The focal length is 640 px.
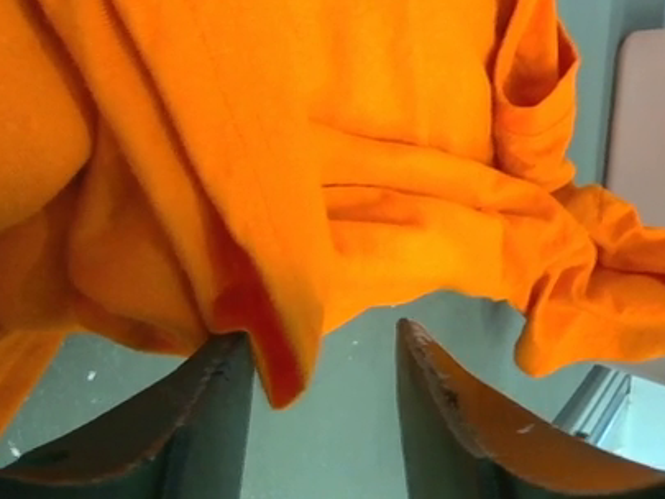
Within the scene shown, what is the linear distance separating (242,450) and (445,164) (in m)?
0.164

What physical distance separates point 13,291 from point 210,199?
0.040 metres

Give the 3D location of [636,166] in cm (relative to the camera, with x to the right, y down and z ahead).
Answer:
(24.3, -6.6, 51.6)

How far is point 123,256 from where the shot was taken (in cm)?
11.5

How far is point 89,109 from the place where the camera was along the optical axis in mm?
105

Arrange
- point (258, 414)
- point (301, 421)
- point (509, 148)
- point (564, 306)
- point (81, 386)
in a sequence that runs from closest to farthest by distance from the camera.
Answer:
point (81, 386) < point (258, 414) < point (301, 421) < point (509, 148) < point (564, 306)

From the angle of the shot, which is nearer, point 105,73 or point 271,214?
point 105,73

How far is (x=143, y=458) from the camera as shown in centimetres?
7.1

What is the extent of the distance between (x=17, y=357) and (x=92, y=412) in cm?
3.4

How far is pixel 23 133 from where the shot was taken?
9.4 centimetres

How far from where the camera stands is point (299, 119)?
0.457 feet

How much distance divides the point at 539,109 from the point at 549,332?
12.4 cm

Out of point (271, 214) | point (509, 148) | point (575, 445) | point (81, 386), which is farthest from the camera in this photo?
point (509, 148)

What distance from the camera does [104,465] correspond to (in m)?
0.069

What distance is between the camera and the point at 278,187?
0.129 metres

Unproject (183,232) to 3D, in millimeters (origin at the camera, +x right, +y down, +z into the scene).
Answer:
(-27, -3, 114)

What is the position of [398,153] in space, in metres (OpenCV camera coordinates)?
(0.024, -0.035, 0.234)

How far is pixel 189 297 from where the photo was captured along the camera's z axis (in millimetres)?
120

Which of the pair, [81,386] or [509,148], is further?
[509,148]

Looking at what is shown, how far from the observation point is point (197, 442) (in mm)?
86

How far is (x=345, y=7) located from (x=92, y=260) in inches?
5.02

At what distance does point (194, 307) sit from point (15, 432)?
61mm

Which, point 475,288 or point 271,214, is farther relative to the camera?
point 475,288
